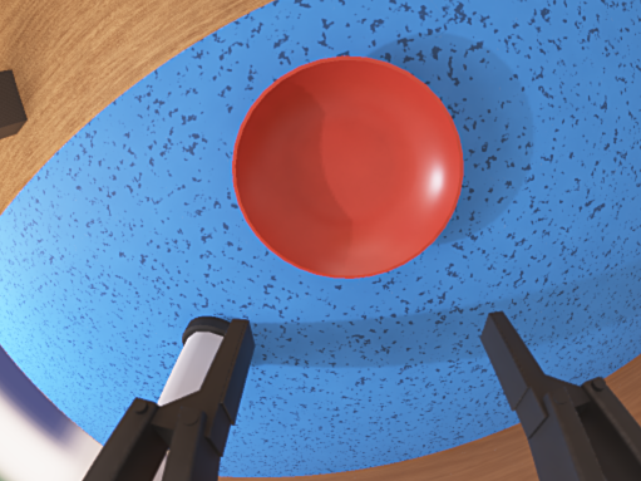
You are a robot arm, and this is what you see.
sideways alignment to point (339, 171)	Left: 11 millimetres.
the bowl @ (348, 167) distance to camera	278 millimetres.
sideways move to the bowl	Left: 3 millimetres.
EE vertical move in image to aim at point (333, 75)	Up.
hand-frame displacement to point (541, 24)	Right: 179 millimetres, up: 147 millimetres, forward: 197 millimetres.
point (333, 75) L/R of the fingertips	Left.
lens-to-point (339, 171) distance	279 millimetres.
